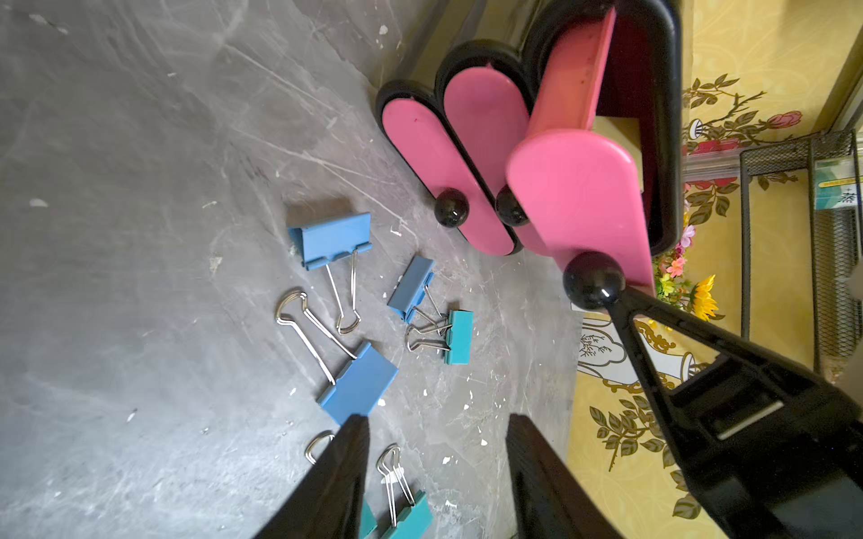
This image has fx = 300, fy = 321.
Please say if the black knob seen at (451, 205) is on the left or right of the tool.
Right
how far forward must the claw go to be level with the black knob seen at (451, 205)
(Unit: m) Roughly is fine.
About 0.18 meters
